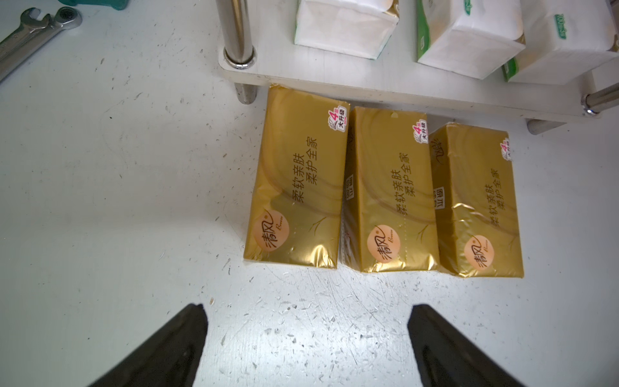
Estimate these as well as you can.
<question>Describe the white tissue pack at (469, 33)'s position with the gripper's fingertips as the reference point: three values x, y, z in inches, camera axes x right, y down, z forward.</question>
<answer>(6.1, -7.6, 4.4)</answer>
